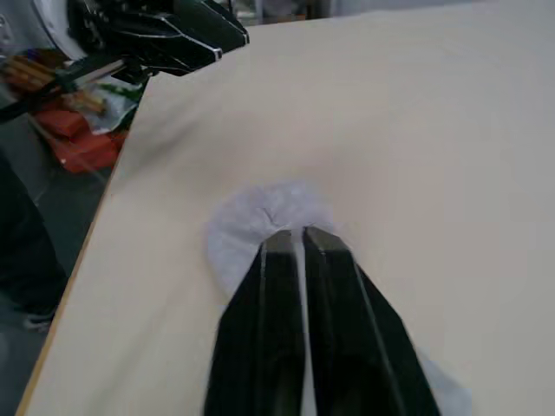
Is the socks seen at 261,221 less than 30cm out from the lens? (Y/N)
Y
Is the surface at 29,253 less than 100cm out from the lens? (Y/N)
Y
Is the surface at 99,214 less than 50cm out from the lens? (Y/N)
Y
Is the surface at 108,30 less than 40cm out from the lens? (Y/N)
Y
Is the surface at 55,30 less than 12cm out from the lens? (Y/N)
N
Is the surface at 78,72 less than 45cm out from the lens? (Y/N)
Y
